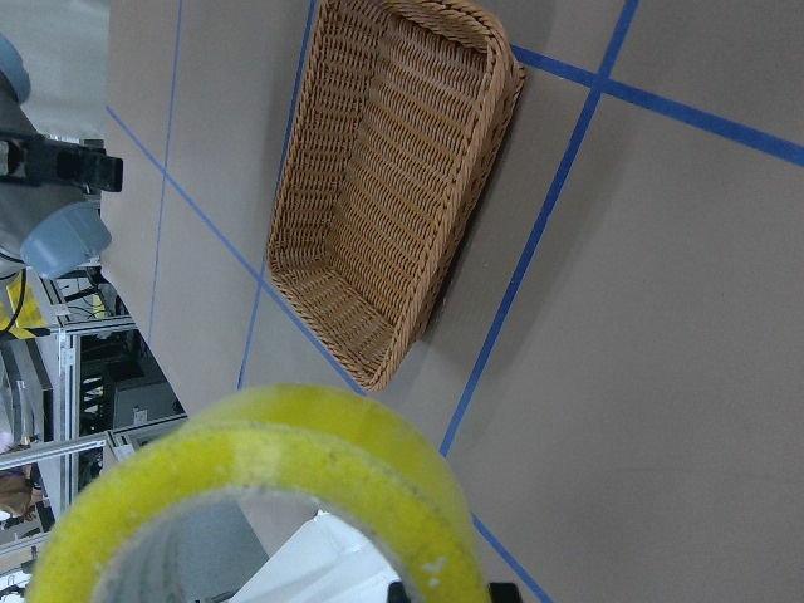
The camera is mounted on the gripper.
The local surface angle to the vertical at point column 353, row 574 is 7 degrees.
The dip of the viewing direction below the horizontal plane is 40 degrees.
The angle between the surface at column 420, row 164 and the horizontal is 2 degrees.
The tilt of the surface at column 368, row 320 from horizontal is 57 degrees.
